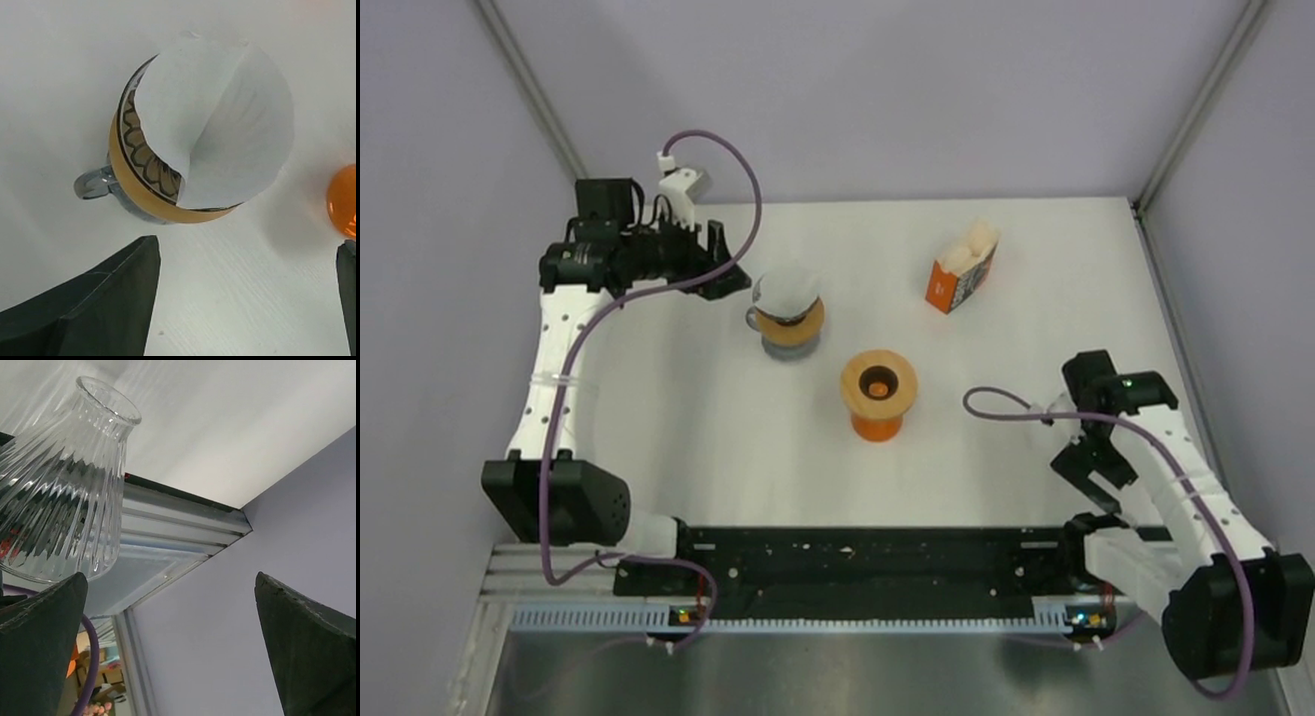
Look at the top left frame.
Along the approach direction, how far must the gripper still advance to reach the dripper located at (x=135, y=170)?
0.098 metres

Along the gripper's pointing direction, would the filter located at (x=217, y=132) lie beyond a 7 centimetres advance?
Yep

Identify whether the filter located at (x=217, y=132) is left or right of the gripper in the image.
Left

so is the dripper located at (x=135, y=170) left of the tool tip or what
Yep

